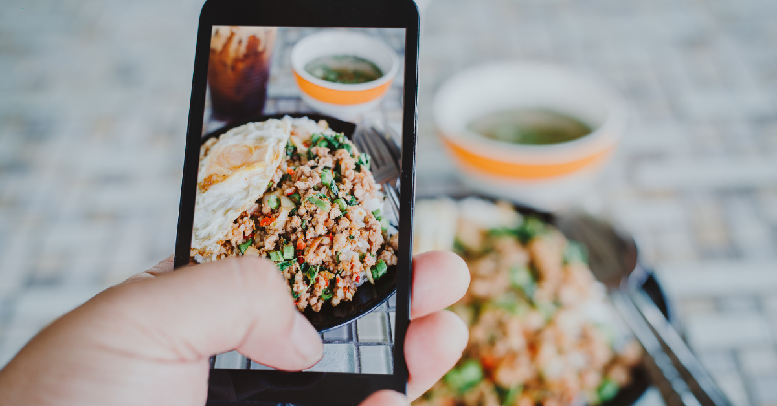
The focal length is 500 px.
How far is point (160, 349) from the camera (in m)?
0.16
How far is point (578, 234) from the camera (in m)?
0.33
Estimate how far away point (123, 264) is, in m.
0.36
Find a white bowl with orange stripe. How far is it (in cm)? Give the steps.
Pixel: (528, 161)
Edge pixels: (434, 113), (615, 146)
Size in pixels = √((615 - 434)² + (146 - 113)²) = 184 px
Physical size ≈ 11.2 cm
Distance from the camera = focal length × physical size / size in pixels = 500 × 11.2 / 184 = 30.4 cm
